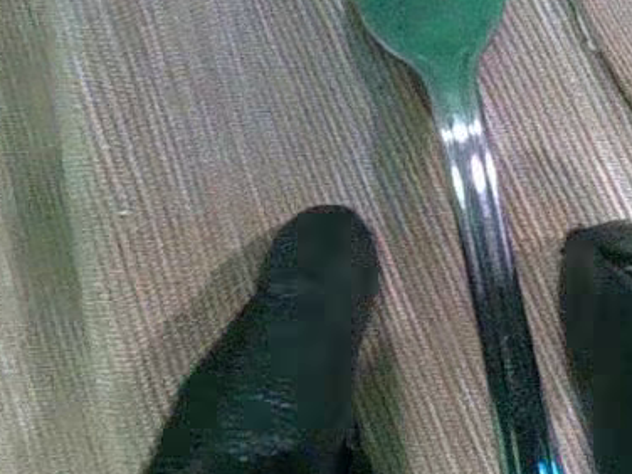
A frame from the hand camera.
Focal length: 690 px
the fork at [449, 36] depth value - 98 mm
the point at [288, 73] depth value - 115 mm
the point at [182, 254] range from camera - 114 mm
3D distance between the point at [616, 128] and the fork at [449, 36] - 32 mm
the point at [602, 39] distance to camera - 105 mm
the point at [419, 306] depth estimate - 107 mm
